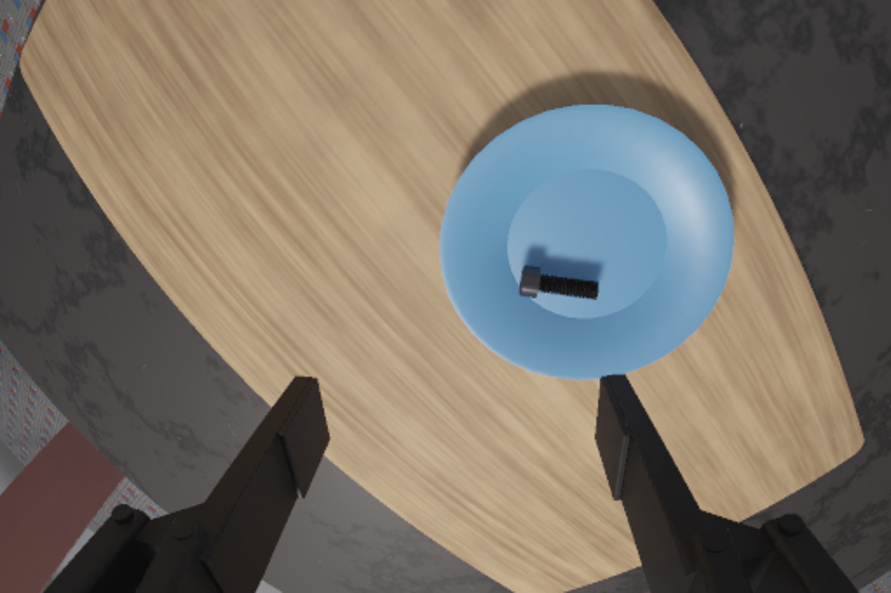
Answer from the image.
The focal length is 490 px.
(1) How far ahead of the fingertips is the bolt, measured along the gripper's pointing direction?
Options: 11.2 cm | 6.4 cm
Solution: 11.2 cm
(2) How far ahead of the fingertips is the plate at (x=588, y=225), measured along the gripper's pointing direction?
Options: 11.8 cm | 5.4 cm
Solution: 11.8 cm
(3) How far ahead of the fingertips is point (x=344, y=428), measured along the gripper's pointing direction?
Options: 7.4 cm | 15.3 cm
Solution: 15.3 cm
